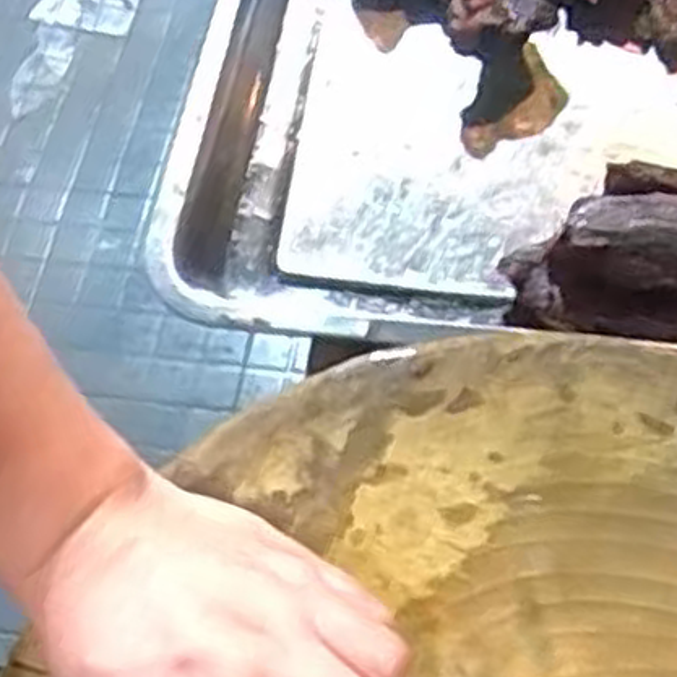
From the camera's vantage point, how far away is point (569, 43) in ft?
2.07

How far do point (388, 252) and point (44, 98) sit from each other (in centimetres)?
130.7

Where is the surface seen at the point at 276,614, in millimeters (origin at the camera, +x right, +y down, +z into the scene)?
(-19, 87, 360)

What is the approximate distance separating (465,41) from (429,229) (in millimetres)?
107

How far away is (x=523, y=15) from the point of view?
1.931ft

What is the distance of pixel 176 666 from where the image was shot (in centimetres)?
35.0

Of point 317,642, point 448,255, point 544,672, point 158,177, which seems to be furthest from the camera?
point 158,177

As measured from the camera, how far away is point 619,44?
2.072 feet

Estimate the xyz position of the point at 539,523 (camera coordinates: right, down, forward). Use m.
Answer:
(0.078, 0.071, 0.430)

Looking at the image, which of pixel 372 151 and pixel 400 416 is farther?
pixel 372 151

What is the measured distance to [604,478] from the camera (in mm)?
433

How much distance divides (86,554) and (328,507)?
10.1cm

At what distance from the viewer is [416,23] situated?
645 mm

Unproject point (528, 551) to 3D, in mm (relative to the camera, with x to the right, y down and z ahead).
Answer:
(73, 81, 426)

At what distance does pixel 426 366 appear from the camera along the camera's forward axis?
45.6 centimetres

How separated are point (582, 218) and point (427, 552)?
17.7cm

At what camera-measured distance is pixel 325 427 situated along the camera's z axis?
445 millimetres

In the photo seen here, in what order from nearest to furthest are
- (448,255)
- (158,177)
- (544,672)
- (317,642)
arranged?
1. (317,642)
2. (544,672)
3. (448,255)
4. (158,177)

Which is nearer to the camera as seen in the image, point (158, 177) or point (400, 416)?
point (400, 416)

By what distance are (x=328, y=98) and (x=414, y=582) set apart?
1.009 feet

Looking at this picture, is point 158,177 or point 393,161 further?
point 158,177

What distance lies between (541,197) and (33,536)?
0.33 meters

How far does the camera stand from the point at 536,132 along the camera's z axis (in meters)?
0.61
